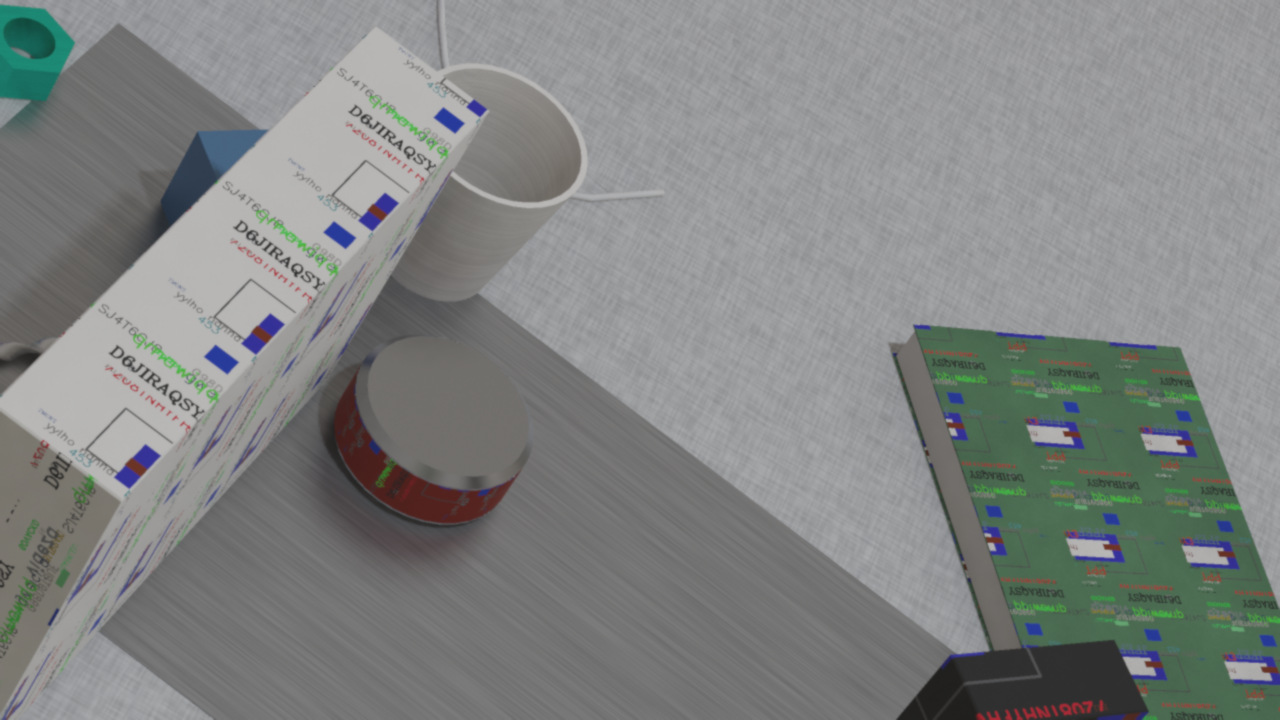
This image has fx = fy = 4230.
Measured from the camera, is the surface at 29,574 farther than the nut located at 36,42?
No
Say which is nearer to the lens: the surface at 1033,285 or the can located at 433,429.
The can located at 433,429
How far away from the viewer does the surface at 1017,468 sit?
~2.01 meters
